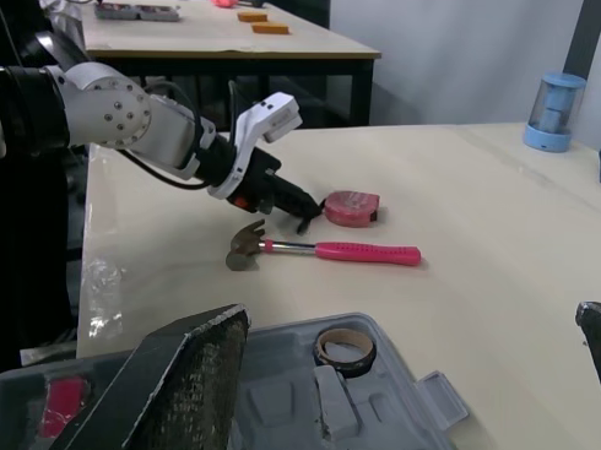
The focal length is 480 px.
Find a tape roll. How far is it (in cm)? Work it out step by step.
Position in the image: (347, 336)
Edges: (318, 338), (372, 364)
Span in pixels = sqrt((372 - 318)**2 + (364 - 338)**2) = 60 px
True span ~ 4.4 cm
Distance from the camera = focal length * true span / span in pixels = 480 * 4.4 / 60 = 35.2 cm
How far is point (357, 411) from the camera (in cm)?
30.1
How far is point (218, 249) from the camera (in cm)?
45.6
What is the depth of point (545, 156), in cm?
78.6
